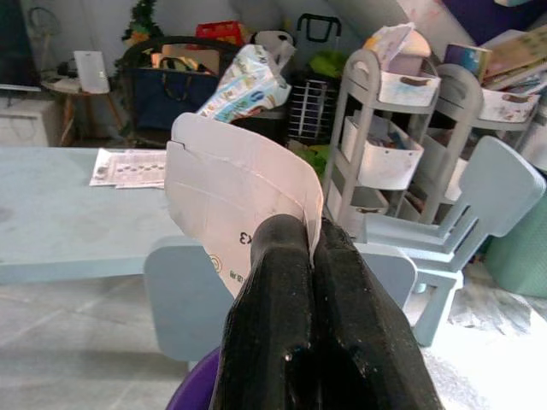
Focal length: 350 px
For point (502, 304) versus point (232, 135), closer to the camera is point (232, 135).
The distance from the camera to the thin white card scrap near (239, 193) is 12.3cm.
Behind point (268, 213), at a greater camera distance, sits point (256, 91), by 117.4cm.
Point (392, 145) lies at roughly 141.3cm from the camera.
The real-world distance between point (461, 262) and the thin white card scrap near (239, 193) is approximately 112.4cm.
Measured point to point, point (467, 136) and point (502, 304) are 70.3cm apart.
